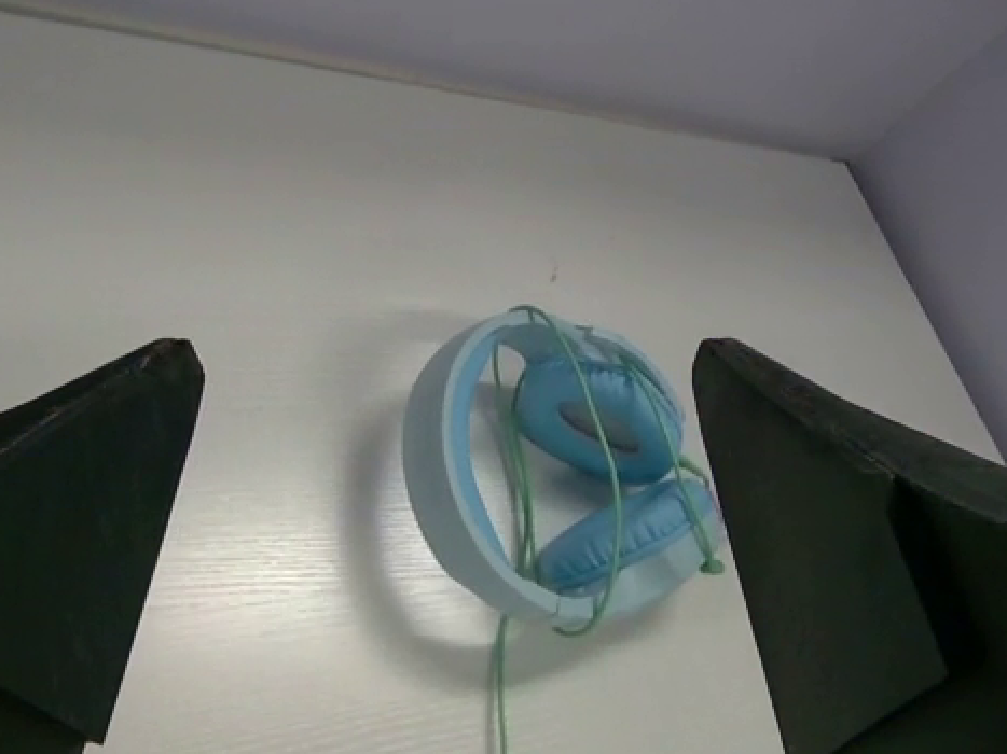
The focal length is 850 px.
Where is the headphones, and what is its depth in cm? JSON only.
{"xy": [596, 406], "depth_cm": 52.3}
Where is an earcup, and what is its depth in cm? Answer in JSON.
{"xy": [578, 556], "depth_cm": 47.0}
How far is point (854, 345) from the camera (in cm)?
78.9
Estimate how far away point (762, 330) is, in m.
0.746
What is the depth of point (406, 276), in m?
0.612
